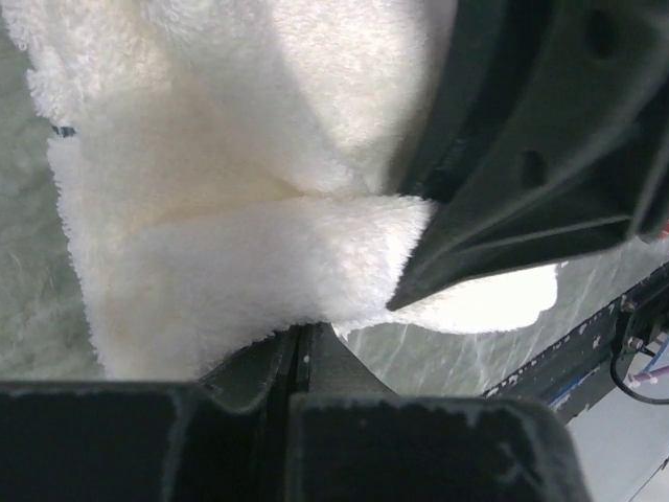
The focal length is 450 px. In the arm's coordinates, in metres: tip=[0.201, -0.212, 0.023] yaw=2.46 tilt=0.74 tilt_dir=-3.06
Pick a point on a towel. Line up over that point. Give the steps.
Towel: at (241, 105)
Where the gripper would land: (274, 281)
Error right in the picture ≈ -0.017 m
Error up in the picture ≈ 0.064 m
Picture right, in the arm's axes = (cos(yaw), sin(yaw)) = (cos(2.46), sin(2.46)) = (-0.777, 0.630)
Picture up, in the arm's axes = (-sin(yaw), cos(yaw)) = (-0.630, -0.777)
Move = error right × picture right + error up × picture up = -0.017 × (-0.777, 0.630) + 0.064 × (-0.630, -0.777) = (-0.027, -0.060) m
Target = tip + move = (0.201, -0.212) + (-0.027, -0.060) = (0.174, -0.272) m
Distance to move = √((-0.027)² + (-0.060)²) = 0.066 m
Already lined up (within 0.02 m)? 0.066 ≥ 0.02, so no
